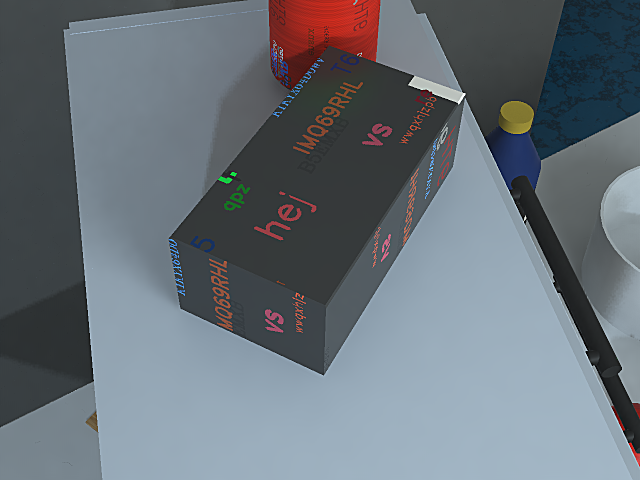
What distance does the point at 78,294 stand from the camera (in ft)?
4.058

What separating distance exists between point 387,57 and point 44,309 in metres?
0.796

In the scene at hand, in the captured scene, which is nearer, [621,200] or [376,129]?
[376,129]

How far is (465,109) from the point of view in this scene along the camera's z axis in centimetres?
54.8

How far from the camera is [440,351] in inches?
16.82

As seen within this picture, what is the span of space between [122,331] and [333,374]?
0.098 m

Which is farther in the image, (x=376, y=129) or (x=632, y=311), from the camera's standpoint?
(x=632, y=311)

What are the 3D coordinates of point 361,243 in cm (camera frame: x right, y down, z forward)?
(1.7, 0.1, 39.9)

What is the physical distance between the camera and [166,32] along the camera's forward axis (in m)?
0.567

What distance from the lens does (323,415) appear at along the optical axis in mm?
406

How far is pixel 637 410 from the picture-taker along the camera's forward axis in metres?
0.825

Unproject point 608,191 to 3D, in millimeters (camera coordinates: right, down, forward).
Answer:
(290, -49, 958)

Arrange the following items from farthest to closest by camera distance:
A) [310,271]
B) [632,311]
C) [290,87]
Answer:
[632,311] > [290,87] > [310,271]

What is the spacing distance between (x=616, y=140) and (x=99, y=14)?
24.20 inches

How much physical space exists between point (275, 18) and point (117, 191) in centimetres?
12.3

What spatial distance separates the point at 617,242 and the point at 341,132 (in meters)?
0.673

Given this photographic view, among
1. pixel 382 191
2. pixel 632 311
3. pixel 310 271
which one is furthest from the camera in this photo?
pixel 632 311

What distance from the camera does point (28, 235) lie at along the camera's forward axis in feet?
3.657

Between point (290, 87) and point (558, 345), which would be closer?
point (558, 345)

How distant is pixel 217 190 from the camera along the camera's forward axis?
41.7 centimetres

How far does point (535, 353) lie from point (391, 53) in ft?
0.702

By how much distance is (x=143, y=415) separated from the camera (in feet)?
1.328

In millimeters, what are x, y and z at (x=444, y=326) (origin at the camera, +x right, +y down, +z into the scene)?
(57, 40, 436)
